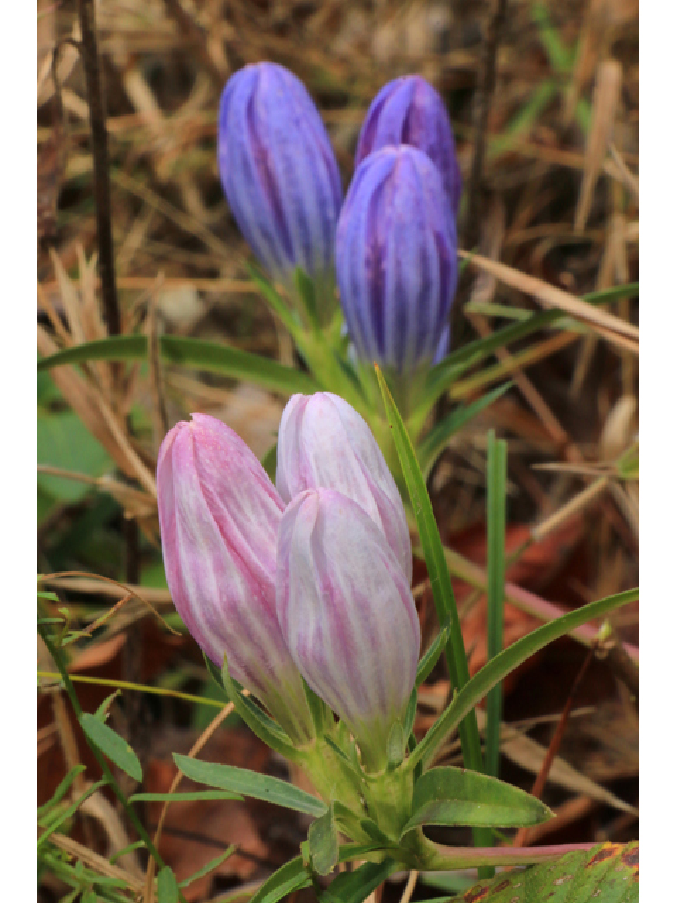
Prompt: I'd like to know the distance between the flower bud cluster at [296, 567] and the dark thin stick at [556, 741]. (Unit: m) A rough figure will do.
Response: 0.07 meters.

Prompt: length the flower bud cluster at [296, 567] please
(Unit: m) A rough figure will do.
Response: 0.04 meters.

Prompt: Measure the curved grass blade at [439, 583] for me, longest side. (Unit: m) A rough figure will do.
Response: 0.06 meters.

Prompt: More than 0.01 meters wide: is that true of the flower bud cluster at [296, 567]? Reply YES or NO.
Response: YES.

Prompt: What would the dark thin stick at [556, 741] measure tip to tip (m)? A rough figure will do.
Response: 0.03 meters.

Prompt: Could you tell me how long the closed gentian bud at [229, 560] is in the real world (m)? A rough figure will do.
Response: 0.04 meters.

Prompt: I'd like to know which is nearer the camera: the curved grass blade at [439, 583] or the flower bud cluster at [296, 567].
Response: The flower bud cluster.

